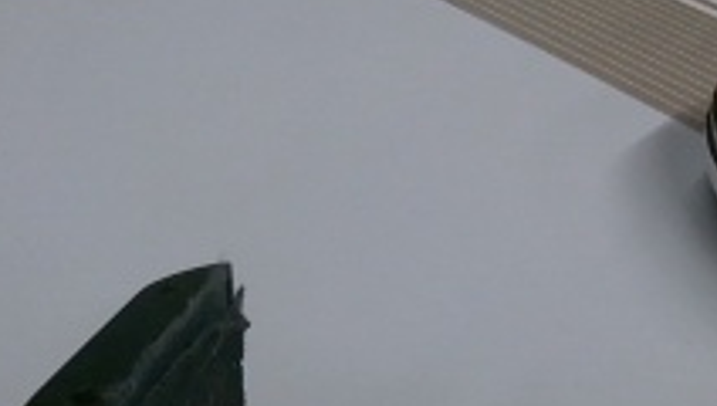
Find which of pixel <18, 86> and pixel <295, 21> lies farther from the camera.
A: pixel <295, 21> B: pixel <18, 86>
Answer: A
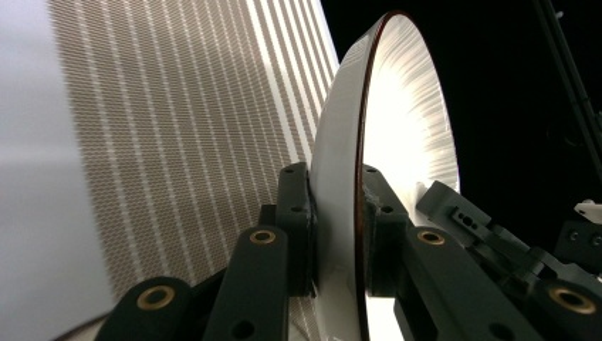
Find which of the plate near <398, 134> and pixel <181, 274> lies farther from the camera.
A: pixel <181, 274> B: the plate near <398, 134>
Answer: B
